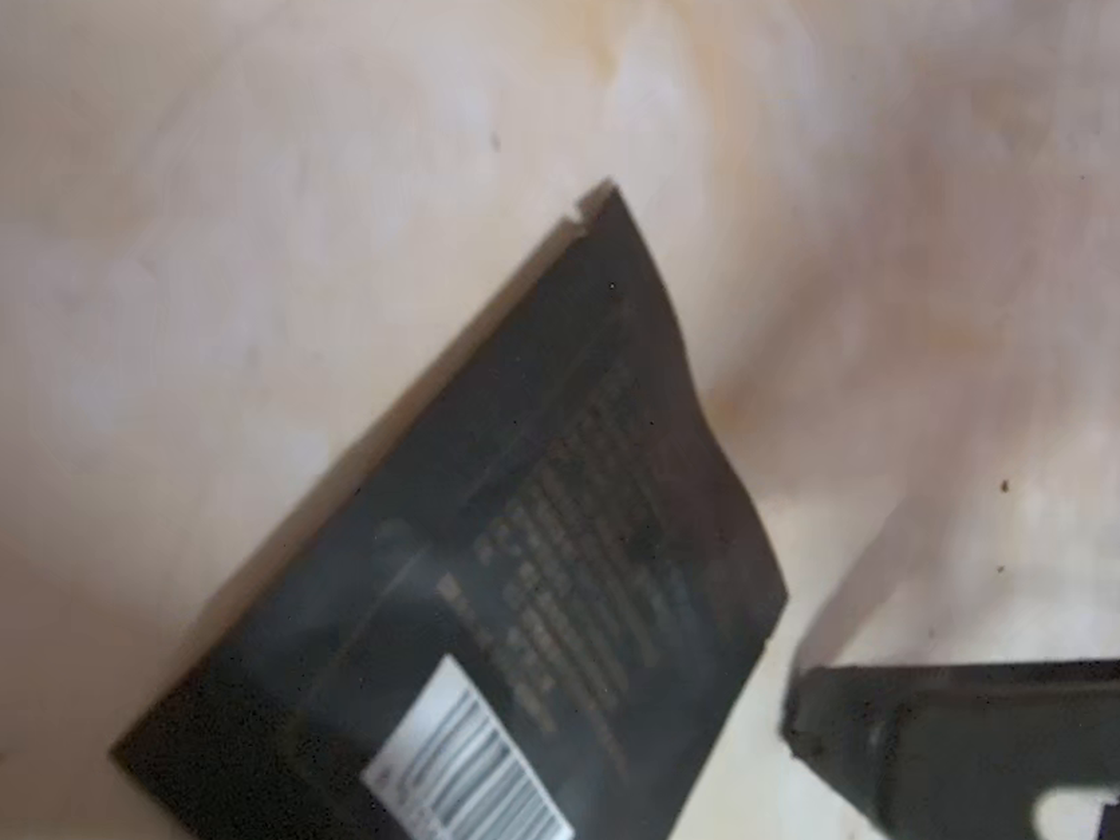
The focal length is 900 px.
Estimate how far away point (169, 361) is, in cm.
8.1
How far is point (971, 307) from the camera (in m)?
0.209
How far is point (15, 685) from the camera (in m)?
0.075
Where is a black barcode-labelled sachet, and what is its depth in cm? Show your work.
Pixel: (452, 779)
Endpoints: (412, 837), (519, 750)
Size in the image = √((519 - 412)² + (837 - 750)²) = 138 px
Real size ≈ 1.7 cm
Distance = focal length · real size / size in the image = 900 · 1.7 / 138 = 11.1 cm
